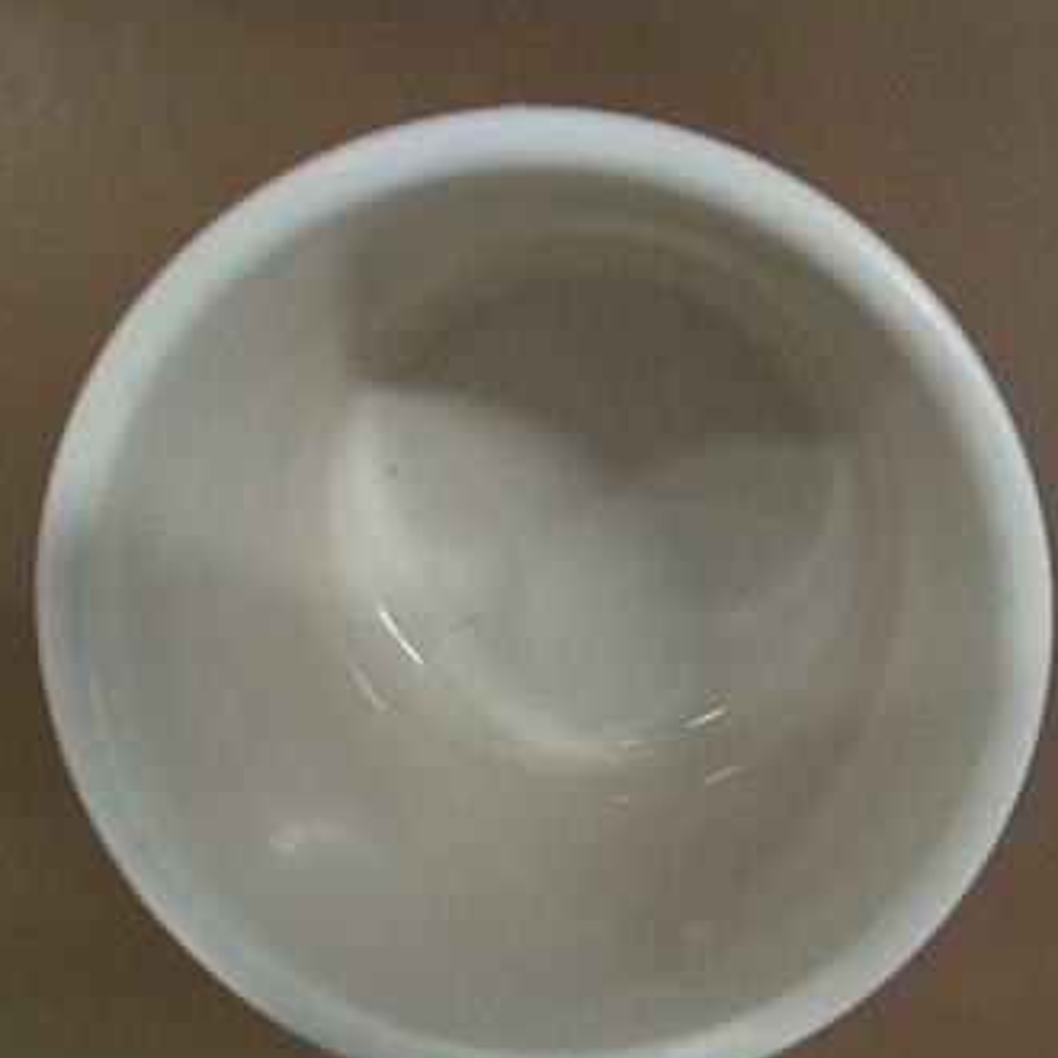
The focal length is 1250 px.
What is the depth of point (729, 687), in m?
0.201
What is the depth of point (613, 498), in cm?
19.9
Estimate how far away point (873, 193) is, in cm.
20.0
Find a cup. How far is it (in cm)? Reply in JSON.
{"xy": [543, 594], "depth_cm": 20.1}
